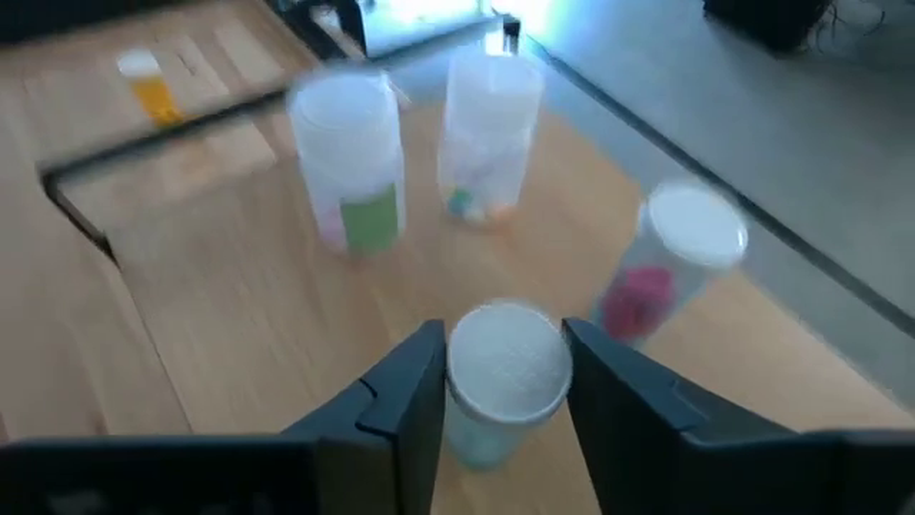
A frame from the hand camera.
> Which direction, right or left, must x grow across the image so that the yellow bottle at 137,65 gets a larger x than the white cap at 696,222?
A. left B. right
A
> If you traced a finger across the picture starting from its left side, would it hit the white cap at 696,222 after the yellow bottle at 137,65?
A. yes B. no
A
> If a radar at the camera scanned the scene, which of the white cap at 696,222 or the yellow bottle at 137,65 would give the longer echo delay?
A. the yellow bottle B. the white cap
A
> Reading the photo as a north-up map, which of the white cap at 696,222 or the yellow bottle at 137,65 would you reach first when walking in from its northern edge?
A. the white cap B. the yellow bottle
B
